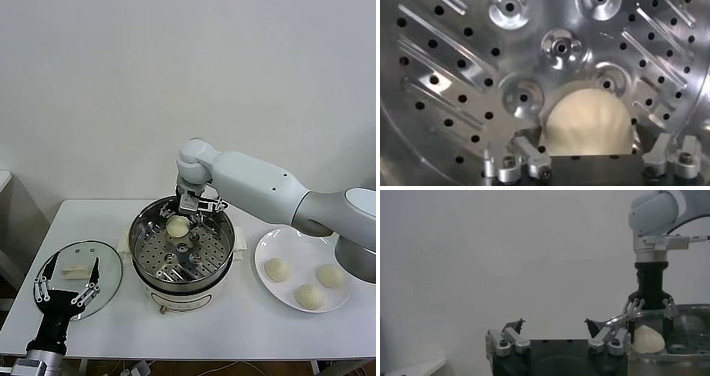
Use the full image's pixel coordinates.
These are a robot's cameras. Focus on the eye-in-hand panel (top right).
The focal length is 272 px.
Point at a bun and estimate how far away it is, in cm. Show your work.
Pixel: (587, 124)
Opposite edges: (546, 121), (630, 121)
Apparent size = 630 - 546 = 84 px
Actual size ≈ 7.3 cm
Depth = focal length · actual size / apparent size = 272 · 7.3 / 84 = 23.6 cm
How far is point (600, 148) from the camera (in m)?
0.227
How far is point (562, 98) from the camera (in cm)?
23.3
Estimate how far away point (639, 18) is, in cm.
23.4
